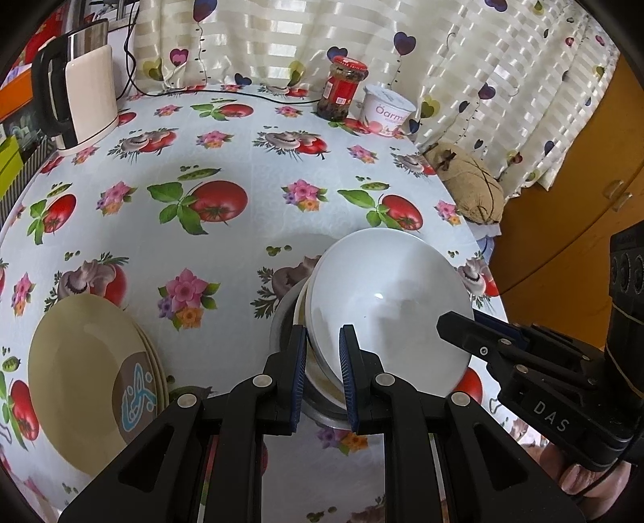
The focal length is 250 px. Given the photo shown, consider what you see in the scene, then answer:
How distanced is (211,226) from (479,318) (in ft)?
0.831

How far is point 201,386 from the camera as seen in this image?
0.534 feet

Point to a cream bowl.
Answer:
(300, 316)

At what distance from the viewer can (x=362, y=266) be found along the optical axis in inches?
6.40

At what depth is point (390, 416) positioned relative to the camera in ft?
0.208

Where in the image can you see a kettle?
(88, 92)

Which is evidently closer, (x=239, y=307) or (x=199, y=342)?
(x=199, y=342)

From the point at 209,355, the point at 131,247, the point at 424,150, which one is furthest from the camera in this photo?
the point at 424,150

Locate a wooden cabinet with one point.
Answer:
[563, 201]

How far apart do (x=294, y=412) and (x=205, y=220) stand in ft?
0.739

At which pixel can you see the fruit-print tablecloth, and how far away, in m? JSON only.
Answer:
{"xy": [225, 249], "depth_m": 0.228}

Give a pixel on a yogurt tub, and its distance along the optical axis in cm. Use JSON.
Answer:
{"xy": [386, 114], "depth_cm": 40.7}

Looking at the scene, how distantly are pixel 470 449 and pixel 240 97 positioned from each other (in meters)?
0.587

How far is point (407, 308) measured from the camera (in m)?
0.174

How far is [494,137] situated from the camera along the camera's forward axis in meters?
0.633

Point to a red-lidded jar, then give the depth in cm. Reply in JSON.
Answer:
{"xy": [342, 88], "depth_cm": 36.6}

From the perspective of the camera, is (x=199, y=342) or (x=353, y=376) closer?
(x=353, y=376)

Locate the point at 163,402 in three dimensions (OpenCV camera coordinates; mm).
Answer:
(-111, 94, 130)

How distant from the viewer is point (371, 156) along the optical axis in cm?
39.3

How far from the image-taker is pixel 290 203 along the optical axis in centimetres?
28.1

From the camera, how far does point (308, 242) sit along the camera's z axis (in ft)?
0.849

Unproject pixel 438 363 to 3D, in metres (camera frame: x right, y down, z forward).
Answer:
(0.079, 0.063, 0.144)

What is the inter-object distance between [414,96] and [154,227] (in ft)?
1.905
